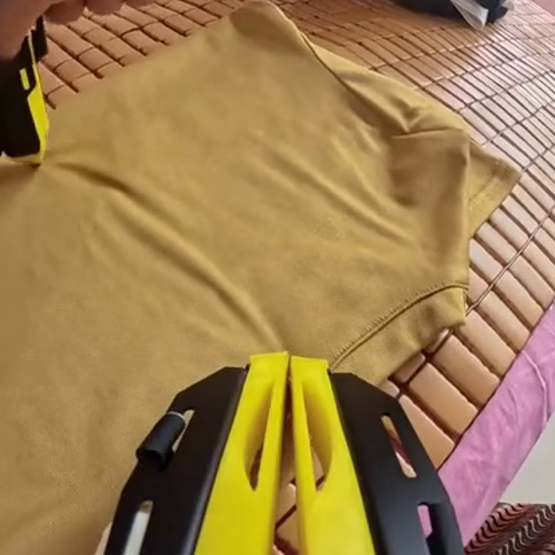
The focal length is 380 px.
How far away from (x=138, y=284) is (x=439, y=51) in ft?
1.368

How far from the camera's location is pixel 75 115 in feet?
0.845

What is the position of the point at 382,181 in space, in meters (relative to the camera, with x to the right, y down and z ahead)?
(0.069, -0.065, 0.246)

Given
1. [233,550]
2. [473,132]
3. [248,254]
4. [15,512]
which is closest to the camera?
[233,550]

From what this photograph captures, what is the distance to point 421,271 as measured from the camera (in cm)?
21.4

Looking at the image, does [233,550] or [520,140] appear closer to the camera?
[233,550]

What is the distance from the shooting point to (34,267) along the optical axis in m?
0.190

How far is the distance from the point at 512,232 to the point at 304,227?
159 millimetres

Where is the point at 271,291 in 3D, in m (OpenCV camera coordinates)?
(-0.003, 0.007, 0.197)

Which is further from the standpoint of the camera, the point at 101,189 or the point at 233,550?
the point at 101,189

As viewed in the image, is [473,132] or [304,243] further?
[473,132]

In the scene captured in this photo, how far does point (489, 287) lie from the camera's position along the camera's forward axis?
220 mm

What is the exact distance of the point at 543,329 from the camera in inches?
8.46

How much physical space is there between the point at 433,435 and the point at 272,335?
97mm

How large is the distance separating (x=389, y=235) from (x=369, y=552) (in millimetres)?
192

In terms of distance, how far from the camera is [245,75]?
287mm

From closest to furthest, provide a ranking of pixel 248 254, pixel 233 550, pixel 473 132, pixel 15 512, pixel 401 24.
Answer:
pixel 233 550 → pixel 15 512 → pixel 248 254 → pixel 473 132 → pixel 401 24

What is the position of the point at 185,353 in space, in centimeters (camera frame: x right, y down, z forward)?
(-4.4, 3.5, 17.5)

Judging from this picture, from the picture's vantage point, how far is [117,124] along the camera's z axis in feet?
0.830

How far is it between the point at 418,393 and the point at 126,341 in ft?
0.492

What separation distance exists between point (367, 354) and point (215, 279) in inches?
3.46

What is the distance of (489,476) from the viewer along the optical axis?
0.560 feet

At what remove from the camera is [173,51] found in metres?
0.300
